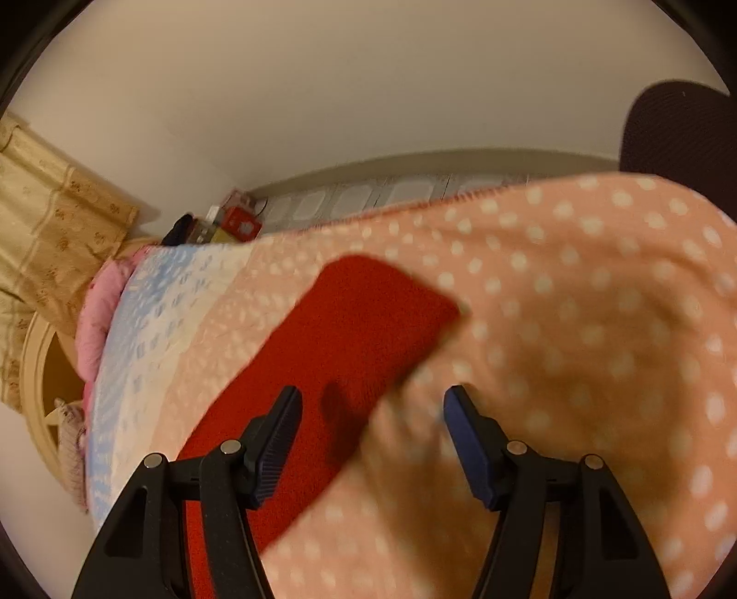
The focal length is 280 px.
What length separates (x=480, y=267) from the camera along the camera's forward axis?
12.8cm

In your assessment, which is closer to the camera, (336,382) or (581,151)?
(336,382)

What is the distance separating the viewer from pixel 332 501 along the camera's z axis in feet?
0.370

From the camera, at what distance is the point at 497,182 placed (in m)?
0.890

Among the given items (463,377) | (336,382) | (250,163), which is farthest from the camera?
(250,163)

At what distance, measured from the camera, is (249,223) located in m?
1.539

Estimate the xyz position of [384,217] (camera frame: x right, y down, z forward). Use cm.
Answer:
(1.0, -7.2, 19.3)

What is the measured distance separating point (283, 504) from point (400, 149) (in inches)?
45.02

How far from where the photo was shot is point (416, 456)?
0.343ft

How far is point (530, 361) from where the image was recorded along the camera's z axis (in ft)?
0.317

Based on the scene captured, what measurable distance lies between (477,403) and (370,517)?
6.7 centimetres

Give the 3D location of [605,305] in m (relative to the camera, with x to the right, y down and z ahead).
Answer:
(0.090, -0.005, 0.080)

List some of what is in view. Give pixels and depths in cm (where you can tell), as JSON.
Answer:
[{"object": "gold curtain", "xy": [49, 221]}, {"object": "peach dotted quilt", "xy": [576, 300], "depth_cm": 9.0}, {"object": "red sleeve", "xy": [349, 331], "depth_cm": 14.4}]

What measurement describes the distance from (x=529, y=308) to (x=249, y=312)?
20.8cm

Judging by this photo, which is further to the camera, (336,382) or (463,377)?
(336,382)

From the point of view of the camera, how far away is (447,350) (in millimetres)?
121

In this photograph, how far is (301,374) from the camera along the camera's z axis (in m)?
0.149

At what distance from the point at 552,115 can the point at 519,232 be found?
0.832m
